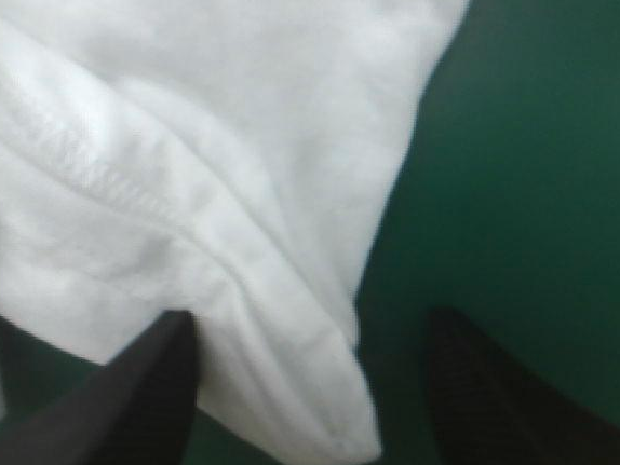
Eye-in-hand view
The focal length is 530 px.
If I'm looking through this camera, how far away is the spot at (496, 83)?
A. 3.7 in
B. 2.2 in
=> A
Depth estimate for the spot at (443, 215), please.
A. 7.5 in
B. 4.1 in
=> B
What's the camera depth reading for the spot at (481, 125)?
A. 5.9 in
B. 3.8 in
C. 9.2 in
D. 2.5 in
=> B
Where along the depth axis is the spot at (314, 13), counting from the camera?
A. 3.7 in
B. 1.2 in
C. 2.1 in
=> A
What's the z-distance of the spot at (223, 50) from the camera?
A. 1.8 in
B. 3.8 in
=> B
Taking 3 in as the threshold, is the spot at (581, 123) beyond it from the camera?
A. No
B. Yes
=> B
